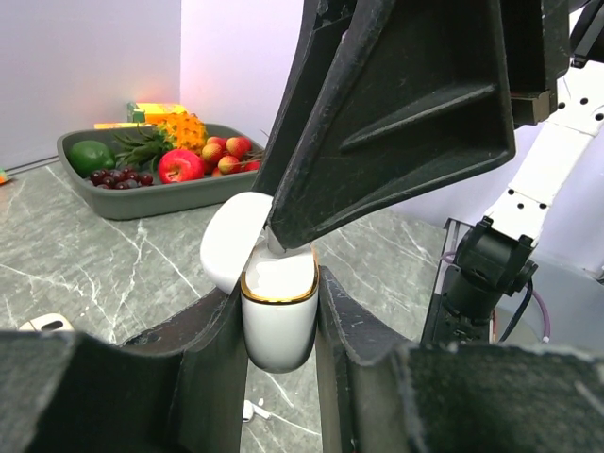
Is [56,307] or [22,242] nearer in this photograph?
[56,307]

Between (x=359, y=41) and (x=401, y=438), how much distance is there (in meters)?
0.092

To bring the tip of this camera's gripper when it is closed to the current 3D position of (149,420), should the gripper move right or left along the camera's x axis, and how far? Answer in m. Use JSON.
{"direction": "left", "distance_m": 0.016}

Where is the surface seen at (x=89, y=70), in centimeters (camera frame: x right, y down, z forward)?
(-41.6, -31.2, 71.9)

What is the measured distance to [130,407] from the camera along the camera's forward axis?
0.048m

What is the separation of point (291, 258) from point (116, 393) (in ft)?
0.251

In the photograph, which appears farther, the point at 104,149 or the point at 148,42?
the point at 148,42

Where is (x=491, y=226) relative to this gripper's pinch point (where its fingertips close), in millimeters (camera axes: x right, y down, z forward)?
(235, -21, 292)

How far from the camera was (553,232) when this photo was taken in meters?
0.709

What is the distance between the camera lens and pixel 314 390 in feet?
1.279

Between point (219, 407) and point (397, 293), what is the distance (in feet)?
1.617

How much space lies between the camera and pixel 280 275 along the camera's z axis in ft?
0.351

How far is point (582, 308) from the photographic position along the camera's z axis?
595 mm

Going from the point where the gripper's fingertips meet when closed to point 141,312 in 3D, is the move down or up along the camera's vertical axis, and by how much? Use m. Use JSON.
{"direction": "down", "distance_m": 0.081}

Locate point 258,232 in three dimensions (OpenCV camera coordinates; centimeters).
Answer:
(-1.2, 0.1, 10.8)

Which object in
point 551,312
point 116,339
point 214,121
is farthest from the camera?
point 214,121

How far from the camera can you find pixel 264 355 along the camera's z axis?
105 millimetres

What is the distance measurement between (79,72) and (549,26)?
819 mm

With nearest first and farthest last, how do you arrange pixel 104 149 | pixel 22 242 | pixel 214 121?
1. pixel 22 242
2. pixel 104 149
3. pixel 214 121

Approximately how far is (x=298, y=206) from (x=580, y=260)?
2.651 feet

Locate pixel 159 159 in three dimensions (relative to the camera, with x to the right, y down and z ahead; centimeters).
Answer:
(-26.9, -13.3, 69.9)

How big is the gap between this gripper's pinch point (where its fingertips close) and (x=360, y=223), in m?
0.569

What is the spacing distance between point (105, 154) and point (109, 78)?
233 mm

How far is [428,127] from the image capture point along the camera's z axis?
11.6cm

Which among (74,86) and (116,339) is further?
(74,86)

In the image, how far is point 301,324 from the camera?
102 mm

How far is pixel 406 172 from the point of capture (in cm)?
12.0
